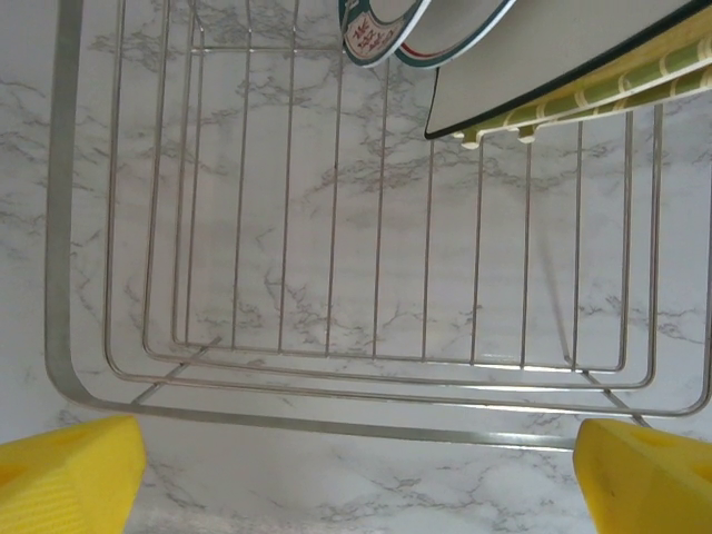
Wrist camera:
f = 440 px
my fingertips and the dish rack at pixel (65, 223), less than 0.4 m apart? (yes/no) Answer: yes
